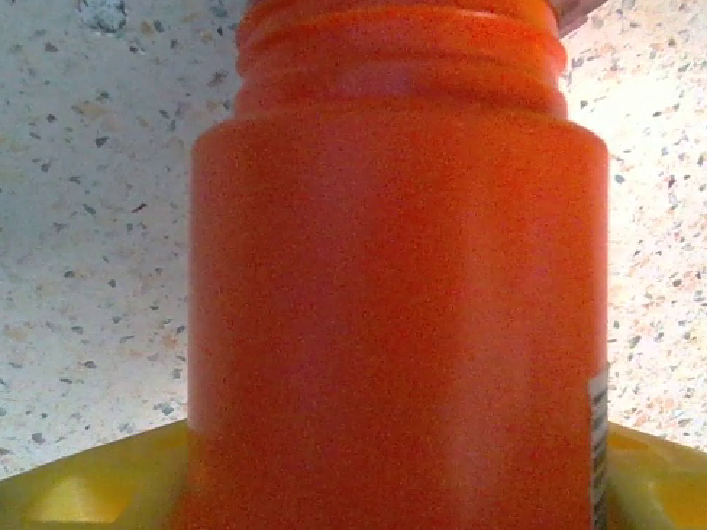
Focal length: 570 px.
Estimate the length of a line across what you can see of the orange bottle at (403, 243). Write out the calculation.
True size ~ 4.5 cm
Edge pixels: (190, 242), (607, 244)
Size in the image = sqrt((607 - 190)**2 + (244 - 242)**2) = 417 px
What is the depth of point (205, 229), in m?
0.06
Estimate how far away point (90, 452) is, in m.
0.07
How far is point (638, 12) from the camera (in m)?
0.12
